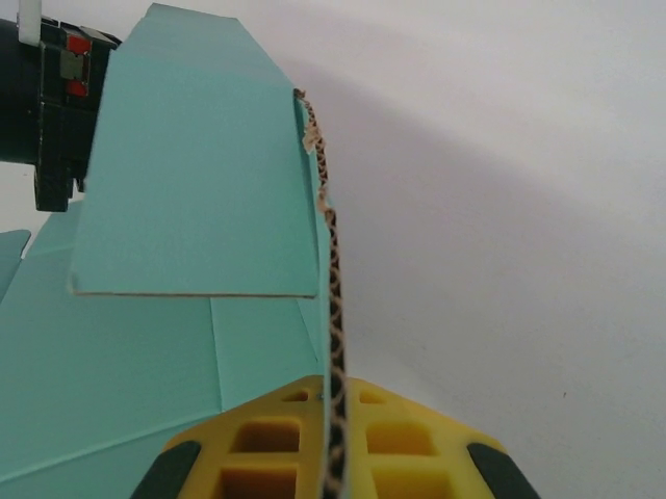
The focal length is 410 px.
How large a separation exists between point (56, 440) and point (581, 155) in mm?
317

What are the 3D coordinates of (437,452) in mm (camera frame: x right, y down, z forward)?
(16, 31, 62)

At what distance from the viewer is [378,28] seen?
0.32 meters

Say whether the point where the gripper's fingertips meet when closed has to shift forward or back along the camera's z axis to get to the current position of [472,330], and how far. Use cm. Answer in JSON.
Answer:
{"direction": "forward", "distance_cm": 10.9}

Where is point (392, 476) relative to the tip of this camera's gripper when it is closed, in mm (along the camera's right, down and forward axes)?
(7, -2, -35)

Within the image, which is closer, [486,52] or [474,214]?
[474,214]

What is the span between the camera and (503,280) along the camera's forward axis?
211 mm

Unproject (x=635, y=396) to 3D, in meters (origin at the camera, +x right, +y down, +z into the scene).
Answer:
(0.132, 0.065, 0.177)

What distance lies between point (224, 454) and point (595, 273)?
0.21 meters

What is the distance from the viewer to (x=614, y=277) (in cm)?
20.1

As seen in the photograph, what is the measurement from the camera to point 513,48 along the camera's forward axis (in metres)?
0.28

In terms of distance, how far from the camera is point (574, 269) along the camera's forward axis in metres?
0.21

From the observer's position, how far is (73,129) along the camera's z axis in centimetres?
16.5

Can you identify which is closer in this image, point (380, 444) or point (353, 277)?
point (380, 444)

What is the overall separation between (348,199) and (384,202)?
0.075ft

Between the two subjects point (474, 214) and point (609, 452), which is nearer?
point (609, 452)

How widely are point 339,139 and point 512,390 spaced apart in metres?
0.18

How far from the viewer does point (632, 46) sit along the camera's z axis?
0.869 ft

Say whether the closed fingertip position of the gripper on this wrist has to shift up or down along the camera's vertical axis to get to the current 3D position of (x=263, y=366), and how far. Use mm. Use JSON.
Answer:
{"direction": "down", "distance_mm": 27}

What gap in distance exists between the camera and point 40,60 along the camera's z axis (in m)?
0.16

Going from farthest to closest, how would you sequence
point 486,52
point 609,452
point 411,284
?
point 486,52 → point 411,284 → point 609,452

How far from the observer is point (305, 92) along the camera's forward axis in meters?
0.30

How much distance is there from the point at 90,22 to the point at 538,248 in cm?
46.5

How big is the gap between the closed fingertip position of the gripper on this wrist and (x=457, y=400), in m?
0.12

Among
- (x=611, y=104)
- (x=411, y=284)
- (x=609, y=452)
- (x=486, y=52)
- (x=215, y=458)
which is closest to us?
(x=215, y=458)

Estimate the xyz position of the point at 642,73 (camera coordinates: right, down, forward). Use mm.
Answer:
(194, -111, 254)

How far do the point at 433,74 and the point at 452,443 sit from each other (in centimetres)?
27.6
